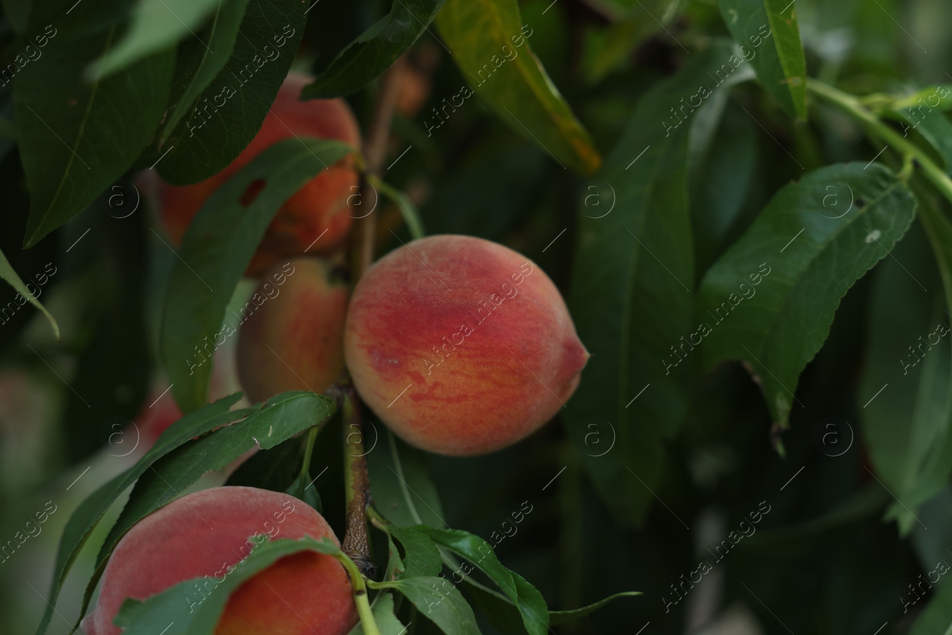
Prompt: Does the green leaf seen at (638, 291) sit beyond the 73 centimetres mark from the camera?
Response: nope

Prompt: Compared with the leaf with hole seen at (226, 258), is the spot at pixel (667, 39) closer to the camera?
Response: nope

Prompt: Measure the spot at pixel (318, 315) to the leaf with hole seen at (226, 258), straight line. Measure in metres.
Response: roughly 0.033 metres

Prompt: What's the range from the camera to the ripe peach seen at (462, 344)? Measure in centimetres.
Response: It's roughly 30.4 centimetres from the lens.

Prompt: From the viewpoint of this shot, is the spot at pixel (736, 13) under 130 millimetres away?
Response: nope

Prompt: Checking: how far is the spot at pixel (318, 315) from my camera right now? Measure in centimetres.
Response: That's 34.6 centimetres.

